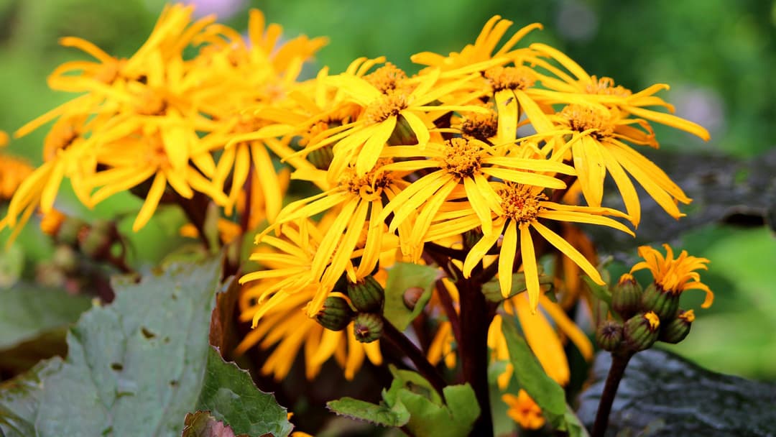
The camera is separated from the flower disc floret @ (589, 119) by 17.0 inches.
The camera is separated from the cluster of buds @ (642, 318) by 17.0 inches.
The camera is separated from the thin stem @ (413, 356) by 17.8 inches.
The camera is separated from the green leaf @ (534, 376) by 17.8 inches.
The camera is separated from the yellow daisy-like flower @ (519, 229) by 16.2 inches.
The estimate for the length of the flower disc floret @ (589, 119) is 0.8 inches.
Measured across, the thin stem @ (413, 356) comes to 0.2 inches.
